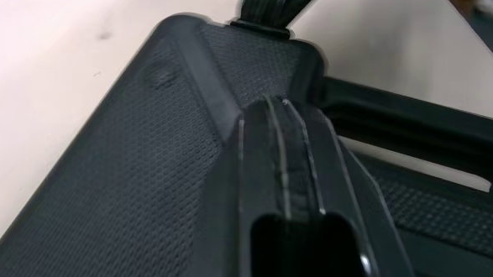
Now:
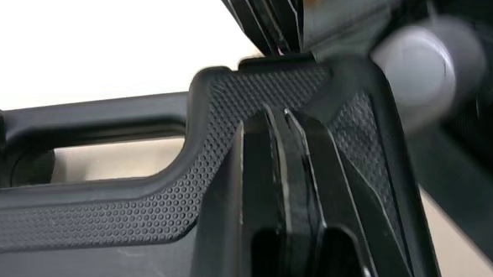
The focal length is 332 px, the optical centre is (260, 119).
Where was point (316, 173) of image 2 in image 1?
on the gripper
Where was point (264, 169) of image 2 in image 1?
on the gripper
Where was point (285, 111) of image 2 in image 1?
on the gripper
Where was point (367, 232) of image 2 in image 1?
on the gripper
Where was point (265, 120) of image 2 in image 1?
on the gripper
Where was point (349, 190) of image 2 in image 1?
on the gripper
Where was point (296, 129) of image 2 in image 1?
on the gripper
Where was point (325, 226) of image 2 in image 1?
on the gripper
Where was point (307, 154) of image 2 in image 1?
on the gripper
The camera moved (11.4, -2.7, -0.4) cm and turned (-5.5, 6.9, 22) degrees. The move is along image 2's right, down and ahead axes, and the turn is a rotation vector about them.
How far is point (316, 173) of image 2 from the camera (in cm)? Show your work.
Same point in image 1: it moves with the camera, so can't triangulate
Estimated depth ≈ 6.4 cm
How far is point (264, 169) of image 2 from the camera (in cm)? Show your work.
Same point in image 1: it moves with the camera, so can't triangulate
Estimated depth ≈ 6.4 cm
